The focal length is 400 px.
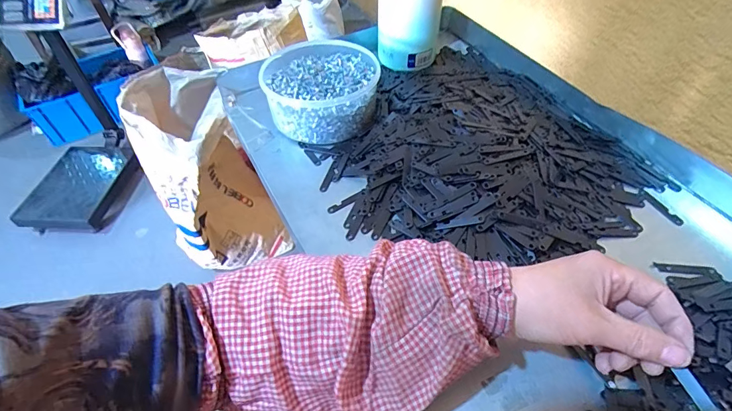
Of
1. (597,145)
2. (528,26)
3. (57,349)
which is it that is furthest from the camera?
(528,26)

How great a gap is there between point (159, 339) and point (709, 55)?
1.32 meters

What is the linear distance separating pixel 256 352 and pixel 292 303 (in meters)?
0.04

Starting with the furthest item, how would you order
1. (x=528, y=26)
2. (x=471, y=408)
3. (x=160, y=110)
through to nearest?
(x=528, y=26)
(x=160, y=110)
(x=471, y=408)

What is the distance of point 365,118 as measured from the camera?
1.698ft

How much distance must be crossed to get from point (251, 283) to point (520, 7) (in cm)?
153.1

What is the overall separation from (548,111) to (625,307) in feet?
1.01

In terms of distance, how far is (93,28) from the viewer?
201.8 centimetres

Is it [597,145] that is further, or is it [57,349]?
[597,145]

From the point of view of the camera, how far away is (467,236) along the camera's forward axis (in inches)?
15.51

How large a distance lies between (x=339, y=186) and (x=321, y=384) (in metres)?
0.23

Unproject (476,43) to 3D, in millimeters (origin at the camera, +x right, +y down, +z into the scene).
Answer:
(180, -264, 656)

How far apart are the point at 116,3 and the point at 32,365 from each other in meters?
2.40

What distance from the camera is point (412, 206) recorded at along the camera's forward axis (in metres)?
0.42

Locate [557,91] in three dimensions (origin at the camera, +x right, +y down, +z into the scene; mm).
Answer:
(263, -157, 551)

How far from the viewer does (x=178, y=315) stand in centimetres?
27.5

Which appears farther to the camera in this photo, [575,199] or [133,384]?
[575,199]

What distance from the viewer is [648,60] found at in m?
1.14

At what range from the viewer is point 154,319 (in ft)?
0.86

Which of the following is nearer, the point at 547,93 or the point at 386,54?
the point at 547,93

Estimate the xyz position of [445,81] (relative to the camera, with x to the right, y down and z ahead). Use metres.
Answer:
(0.114, -0.177, 0.576)

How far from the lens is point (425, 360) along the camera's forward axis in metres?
0.28

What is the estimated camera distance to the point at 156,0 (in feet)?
6.56
